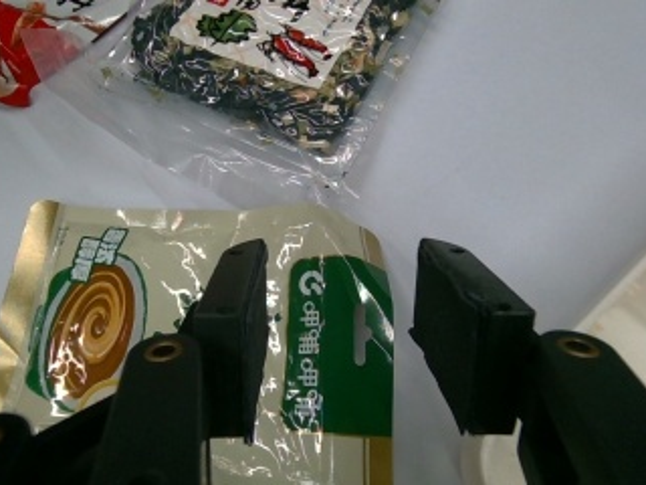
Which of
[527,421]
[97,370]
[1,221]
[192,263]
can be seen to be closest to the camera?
[527,421]

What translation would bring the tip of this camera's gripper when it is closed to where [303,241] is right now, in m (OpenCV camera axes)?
(-0.013, -0.007, 0.098)

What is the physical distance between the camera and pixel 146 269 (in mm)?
203

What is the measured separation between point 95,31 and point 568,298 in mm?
315

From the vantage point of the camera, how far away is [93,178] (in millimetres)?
238

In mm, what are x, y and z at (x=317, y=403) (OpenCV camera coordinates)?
(-2, 65, 177)

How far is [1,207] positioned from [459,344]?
0.256 m

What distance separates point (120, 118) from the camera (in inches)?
9.81

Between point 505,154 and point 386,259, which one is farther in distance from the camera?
point 505,154

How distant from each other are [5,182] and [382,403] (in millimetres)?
235

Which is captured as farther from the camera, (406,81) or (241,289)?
(406,81)

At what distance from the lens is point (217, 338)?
72mm

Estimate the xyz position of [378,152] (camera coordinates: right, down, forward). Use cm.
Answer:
(3.0, -4.9, 24.0)

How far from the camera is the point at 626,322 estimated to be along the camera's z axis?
20.0 centimetres

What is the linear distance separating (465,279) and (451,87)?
205mm

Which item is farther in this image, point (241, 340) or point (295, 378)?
point (295, 378)

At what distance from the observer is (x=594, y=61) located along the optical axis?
0.263m

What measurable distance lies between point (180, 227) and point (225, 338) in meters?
0.162

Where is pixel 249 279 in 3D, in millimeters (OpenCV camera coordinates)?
(-14, 7, 85)

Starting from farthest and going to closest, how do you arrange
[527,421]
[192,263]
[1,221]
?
[1,221] → [192,263] → [527,421]

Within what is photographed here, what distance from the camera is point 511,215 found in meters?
0.225

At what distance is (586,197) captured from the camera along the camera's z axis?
0.749ft

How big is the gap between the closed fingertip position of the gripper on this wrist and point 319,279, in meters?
0.084

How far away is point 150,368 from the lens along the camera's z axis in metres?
0.064

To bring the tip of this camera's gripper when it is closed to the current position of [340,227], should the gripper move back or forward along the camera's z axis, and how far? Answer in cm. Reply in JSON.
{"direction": "forward", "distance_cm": 10.1}

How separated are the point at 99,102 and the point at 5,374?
16.1cm

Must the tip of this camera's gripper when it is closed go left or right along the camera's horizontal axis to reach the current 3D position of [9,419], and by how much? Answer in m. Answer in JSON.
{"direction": "left", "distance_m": 0.045}
